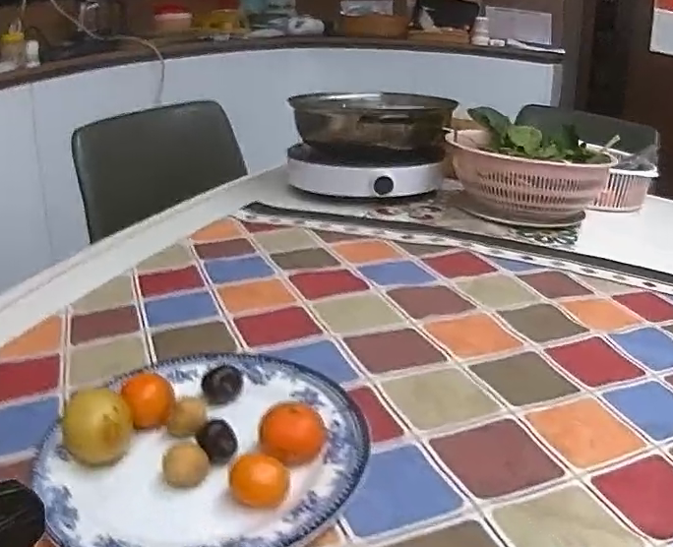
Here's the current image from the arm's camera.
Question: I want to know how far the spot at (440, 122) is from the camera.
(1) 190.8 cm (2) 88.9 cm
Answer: 2

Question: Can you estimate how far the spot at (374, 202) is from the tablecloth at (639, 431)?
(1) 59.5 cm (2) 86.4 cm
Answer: 1

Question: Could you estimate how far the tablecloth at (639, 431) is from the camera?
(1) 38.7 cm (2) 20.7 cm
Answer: 1

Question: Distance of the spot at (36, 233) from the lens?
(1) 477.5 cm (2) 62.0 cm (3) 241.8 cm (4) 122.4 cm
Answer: 4

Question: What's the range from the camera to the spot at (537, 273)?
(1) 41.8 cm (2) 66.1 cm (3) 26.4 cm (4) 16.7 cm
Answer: 2

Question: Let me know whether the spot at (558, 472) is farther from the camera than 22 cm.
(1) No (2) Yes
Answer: 2

